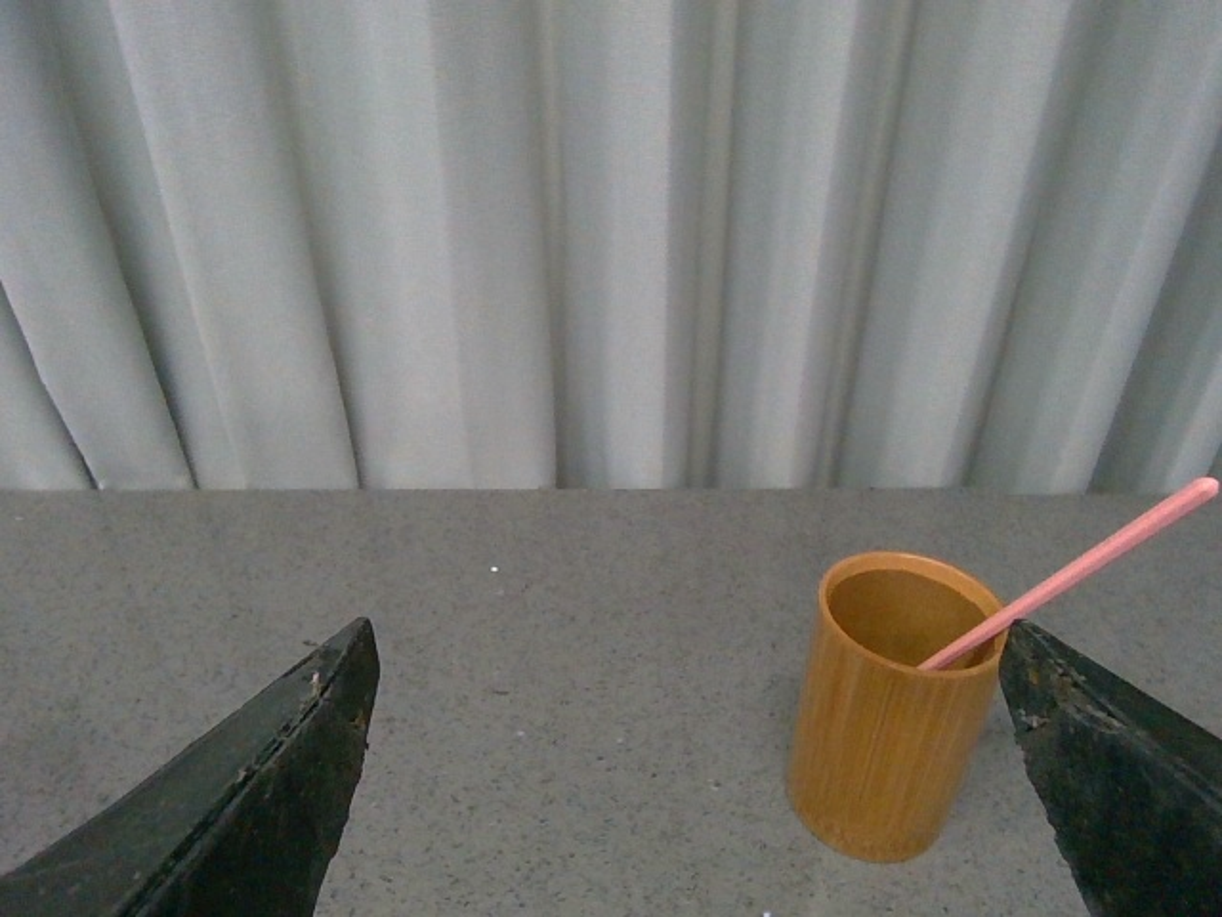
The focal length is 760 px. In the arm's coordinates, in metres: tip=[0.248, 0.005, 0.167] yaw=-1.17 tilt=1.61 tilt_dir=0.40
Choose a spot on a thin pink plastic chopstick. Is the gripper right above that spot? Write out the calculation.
Thin pink plastic chopstick: pixel (1180, 497)
Spot straight below the gripper: below the image
Gap right in the image: about 0.195 m
Gap up in the image: about 0.160 m
Image right, in the arm's axes = (cos(yaw), sin(yaw)) = (cos(-1.17), sin(-1.17)) = (0.390, -0.921)
Image up, in the arm's axes = (-sin(yaw), cos(yaw)) = (0.921, 0.390)
Move = gap right * image right + gap up * image up = 0.195 * (0.390, -0.921) + 0.160 * (0.921, 0.390) = (0.223, -0.117) m
Goal = tip + move = (0.248, 0.005) + (0.223, -0.117) = (0.471, -0.112) m
Length of the move = sqrt(0.223^2 + (-0.117)^2) = 0.252 m
Lined up (within 0.02 m)? 0.252 >= 0.02, so no
